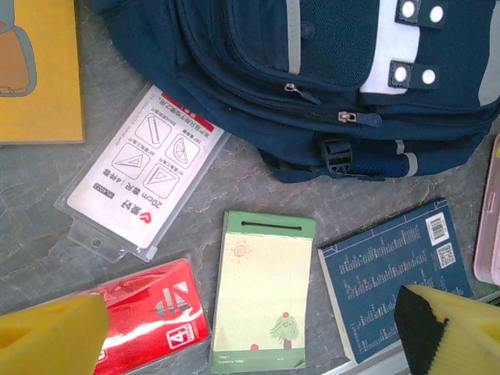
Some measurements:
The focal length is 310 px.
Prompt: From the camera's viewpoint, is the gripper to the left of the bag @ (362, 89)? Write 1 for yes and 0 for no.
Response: 1

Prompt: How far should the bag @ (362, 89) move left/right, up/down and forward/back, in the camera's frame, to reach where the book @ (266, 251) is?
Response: left by 9.2 centimetres, down by 15.4 centimetres and back by 0.4 centimetres

